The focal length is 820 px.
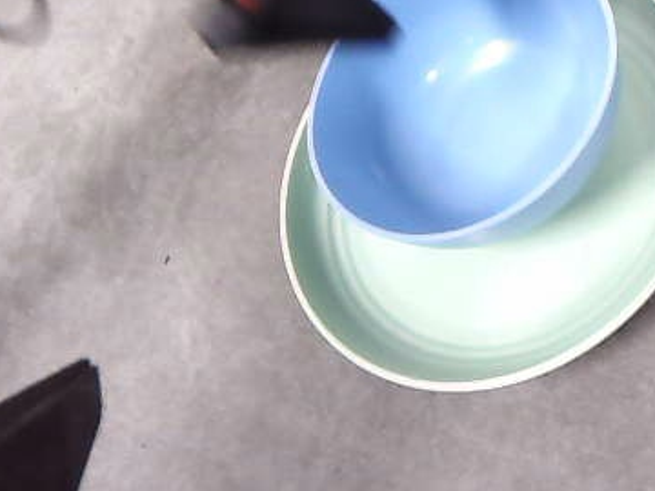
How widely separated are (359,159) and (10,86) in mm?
367

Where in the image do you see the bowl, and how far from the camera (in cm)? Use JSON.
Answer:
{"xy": [463, 88], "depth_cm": 38.2}

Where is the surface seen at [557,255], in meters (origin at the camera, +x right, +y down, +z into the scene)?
(0.093, 0.004, 0.326)

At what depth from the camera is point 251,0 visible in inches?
11.21

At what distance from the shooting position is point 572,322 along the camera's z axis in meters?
0.31

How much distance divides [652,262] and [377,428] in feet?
0.45

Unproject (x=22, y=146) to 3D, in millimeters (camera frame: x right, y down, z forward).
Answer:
(-209, -69, 585)

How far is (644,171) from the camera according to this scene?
1.044ft

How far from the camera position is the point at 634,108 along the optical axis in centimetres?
33.0

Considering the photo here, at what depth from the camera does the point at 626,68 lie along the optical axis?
338 mm

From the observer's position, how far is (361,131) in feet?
1.21

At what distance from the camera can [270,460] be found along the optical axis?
1.248ft

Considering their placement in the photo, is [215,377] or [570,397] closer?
[570,397]

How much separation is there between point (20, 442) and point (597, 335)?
220mm

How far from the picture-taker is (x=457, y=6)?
35.9cm

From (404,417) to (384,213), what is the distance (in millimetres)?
86

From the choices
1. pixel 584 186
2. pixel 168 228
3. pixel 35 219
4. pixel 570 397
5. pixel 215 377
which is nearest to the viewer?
pixel 570 397

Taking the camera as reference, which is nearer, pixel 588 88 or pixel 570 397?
pixel 570 397
